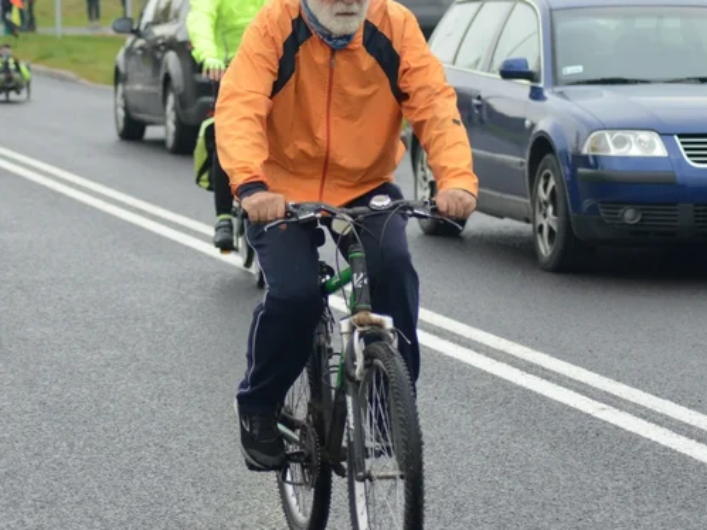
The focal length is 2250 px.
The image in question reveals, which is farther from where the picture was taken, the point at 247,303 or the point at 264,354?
the point at 247,303

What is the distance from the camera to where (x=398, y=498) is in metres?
5.29

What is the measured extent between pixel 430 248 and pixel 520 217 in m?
0.69

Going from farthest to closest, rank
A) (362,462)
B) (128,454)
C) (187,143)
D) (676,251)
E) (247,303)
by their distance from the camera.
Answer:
(187,143)
(676,251)
(247,303)
(128,454)
(362,462)

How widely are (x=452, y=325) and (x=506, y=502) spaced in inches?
144

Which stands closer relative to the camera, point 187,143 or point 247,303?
point 247,303

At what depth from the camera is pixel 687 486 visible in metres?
6.84

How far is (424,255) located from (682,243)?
190 cm

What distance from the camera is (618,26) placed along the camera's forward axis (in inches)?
521

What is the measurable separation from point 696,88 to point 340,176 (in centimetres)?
694

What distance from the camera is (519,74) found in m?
12.5

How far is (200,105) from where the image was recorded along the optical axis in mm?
20052

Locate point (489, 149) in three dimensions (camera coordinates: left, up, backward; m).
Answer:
(-0.82, 0.70, -13.51)

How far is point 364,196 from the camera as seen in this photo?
234 inches

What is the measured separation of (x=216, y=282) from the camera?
1195cm

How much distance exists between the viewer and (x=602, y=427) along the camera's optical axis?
7.80 metres

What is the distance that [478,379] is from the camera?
29.0ft

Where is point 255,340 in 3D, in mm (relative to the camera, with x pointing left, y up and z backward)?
(259, -200, -5960)

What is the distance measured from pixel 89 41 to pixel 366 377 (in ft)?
136

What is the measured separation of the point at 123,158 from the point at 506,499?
13924 mm

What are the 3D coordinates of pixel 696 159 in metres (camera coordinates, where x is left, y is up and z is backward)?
(-1.78, 0.55, -11.67)

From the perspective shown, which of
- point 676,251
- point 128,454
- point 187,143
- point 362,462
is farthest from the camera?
point 187,143

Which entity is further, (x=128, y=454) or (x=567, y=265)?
(x=567, y=265)
